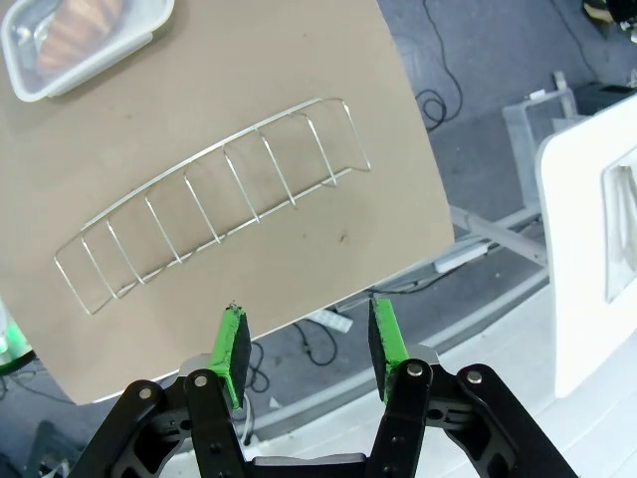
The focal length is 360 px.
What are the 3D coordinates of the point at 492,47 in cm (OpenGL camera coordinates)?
(85.4, 99.6, -149.2)

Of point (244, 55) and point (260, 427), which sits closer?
point (244, 55)

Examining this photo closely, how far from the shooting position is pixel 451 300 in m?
1.668

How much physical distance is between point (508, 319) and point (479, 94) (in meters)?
1.205

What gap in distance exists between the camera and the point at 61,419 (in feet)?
4.702

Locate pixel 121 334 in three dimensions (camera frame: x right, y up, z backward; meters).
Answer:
(-0.258, -0.115, -0.406)

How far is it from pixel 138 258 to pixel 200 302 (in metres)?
0.091

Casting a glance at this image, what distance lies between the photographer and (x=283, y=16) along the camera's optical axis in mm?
348

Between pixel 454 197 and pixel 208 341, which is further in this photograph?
pixel 454 197

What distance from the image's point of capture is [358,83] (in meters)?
0.383

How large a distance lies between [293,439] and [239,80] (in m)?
1.732

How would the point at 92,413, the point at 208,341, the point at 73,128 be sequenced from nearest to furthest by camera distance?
the point at 73,128
the point at 208,341
the point at 92,413

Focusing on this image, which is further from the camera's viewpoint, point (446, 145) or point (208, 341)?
point (446, 145)

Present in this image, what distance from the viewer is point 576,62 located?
1584 mm

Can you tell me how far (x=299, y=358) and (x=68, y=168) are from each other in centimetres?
136.9

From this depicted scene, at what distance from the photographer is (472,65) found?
1.496 metres

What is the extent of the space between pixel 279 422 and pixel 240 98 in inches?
65.03

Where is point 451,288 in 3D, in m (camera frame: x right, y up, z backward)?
(0.616, -0.208, -1.650)

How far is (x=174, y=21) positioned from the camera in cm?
32.7

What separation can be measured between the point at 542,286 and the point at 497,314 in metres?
0.351

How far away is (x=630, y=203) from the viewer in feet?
1.918

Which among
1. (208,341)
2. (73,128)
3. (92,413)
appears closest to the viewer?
(73,128)

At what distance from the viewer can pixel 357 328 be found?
1.579 meters
